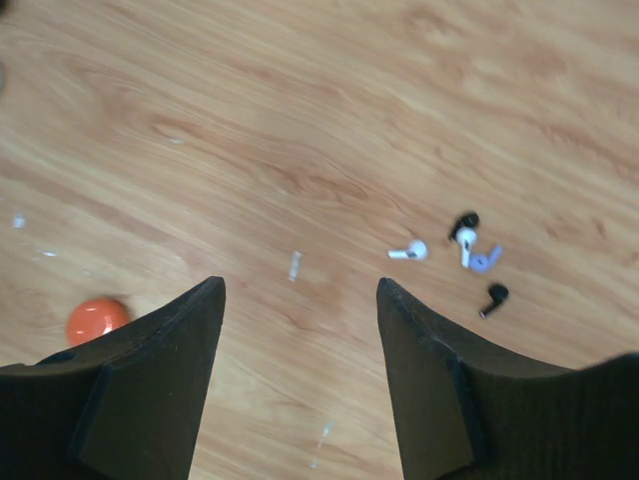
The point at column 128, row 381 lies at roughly 2.9 in from the camera.
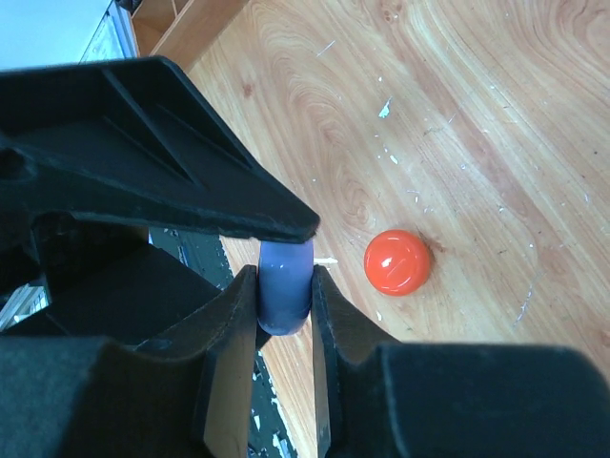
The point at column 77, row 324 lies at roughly 5.5 in from the camera.
